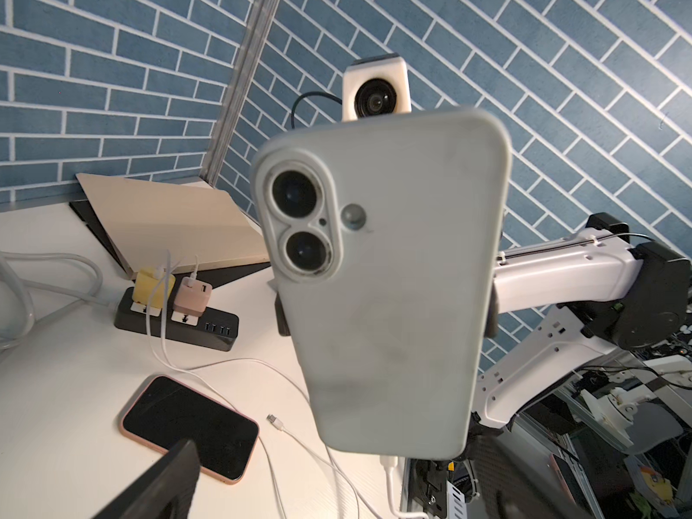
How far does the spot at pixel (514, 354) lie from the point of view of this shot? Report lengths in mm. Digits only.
416
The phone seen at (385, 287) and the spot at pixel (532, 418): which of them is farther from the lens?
spot at pixel (532, 418)
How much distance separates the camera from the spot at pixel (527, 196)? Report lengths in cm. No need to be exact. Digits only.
62
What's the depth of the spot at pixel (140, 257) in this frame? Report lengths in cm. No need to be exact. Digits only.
45
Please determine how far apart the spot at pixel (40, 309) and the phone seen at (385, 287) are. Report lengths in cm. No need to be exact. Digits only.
45
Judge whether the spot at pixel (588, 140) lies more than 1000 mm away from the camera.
No.
